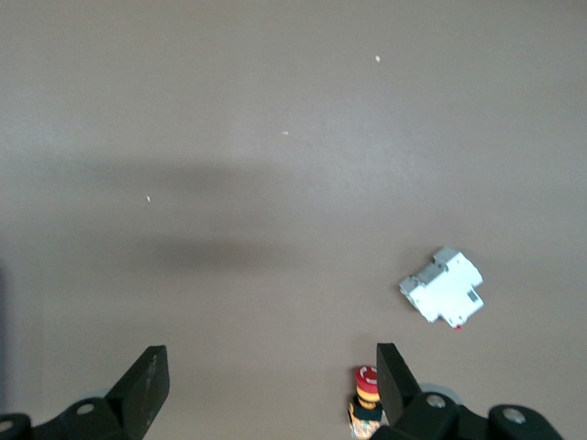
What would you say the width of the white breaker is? 3.1 inches
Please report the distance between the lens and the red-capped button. 16.0 inches
